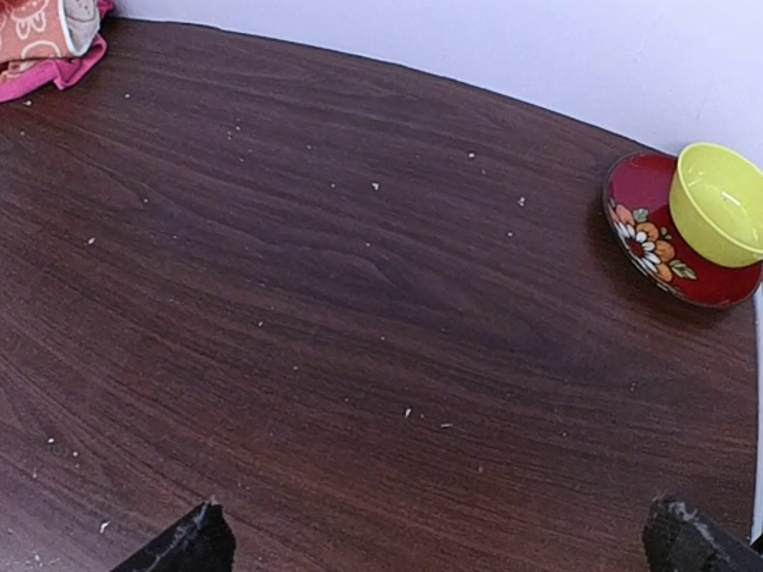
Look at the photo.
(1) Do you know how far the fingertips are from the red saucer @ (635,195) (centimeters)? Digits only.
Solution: 35.1
